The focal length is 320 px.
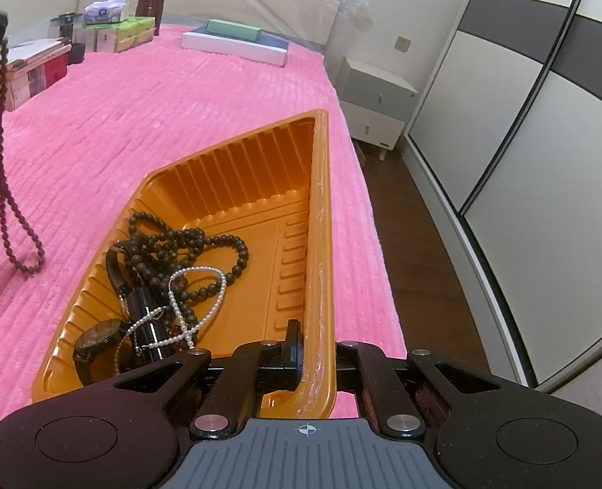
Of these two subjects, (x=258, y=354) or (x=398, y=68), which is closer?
(x=258, y=354)

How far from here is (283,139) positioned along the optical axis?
0.879 feet

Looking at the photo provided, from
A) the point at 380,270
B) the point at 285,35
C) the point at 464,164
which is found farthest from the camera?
the point at 285,35

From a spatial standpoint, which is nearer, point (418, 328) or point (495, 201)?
point (418, 328)

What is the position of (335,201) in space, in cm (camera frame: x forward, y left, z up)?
(45.8, -4.9, 6.1)

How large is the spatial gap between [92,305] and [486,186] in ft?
4.75

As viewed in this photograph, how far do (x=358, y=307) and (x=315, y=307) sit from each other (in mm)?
218

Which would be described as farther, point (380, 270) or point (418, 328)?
point (418, 328)

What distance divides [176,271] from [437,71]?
2044 millimetres

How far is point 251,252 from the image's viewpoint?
10.05 inches

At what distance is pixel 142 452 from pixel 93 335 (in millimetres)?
161

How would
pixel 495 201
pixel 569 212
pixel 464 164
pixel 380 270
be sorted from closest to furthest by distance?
pixel 380 270, pixel 569 212, pixel 495 201, pixel 464 164

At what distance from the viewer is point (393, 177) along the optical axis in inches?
69.54

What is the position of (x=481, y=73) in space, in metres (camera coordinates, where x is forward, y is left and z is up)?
(1.294, -0.894, 0.859)

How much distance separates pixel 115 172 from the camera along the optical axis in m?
0.37

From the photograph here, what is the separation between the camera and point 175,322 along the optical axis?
0.21 m

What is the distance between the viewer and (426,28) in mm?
1572

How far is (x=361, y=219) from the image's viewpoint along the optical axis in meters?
0.44

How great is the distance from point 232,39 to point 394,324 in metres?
1.04

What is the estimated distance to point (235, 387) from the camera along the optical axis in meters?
0.07

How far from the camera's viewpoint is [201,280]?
0.26 meters

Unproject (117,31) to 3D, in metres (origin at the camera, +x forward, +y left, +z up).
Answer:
(0.702, 0.546, 0.631)

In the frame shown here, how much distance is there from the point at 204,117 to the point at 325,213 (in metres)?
0.48
